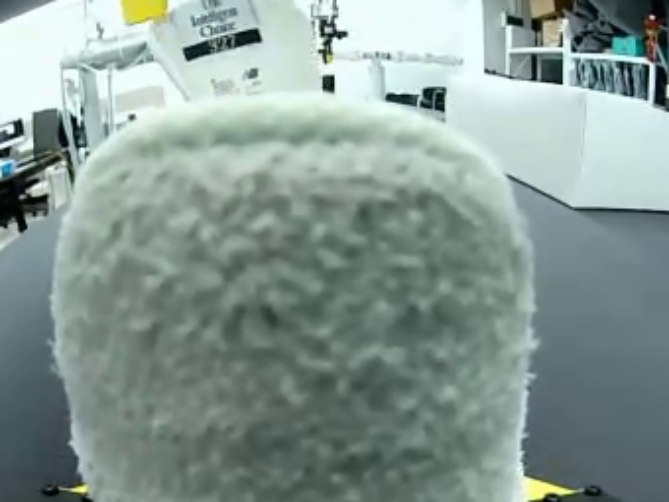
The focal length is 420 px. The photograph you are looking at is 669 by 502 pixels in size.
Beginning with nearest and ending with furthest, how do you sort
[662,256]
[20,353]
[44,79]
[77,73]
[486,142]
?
1. [20,353]
2. [662,256]
3. [486,142]
4. [77,73]
5. [44,79]

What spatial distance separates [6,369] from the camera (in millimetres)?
182

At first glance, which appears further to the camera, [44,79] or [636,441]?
[44,79]

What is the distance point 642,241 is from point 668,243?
46 millimetres

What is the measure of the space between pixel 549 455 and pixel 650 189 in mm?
484

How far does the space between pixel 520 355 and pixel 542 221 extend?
38.2 centimetres

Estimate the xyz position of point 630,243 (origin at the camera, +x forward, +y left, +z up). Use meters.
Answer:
(0.334, -0.292, 0.021)

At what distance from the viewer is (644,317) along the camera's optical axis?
0.21 metres

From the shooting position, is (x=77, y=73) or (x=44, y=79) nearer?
(x=77, y=73)

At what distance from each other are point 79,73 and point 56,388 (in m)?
1.94

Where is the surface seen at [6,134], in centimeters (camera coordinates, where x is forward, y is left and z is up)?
(379.1, 396.7, 164.6)

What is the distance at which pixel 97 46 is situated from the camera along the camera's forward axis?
1432mm

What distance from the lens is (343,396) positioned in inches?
1.72

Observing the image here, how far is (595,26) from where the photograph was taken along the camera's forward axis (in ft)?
8.96

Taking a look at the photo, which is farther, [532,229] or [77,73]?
[77,73]

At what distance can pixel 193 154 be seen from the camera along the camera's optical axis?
0.04m

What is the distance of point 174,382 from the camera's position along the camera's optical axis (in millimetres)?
43

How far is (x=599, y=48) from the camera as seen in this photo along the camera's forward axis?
282.1 cm

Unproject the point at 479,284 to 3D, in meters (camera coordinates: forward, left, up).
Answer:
(0.047, -0.017, -0.004)

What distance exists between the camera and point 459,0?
406.8 cm

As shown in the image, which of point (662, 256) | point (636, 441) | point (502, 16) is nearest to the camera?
point (636, 441)

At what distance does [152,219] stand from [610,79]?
12.992 ft

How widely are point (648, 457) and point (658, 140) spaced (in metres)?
0.47
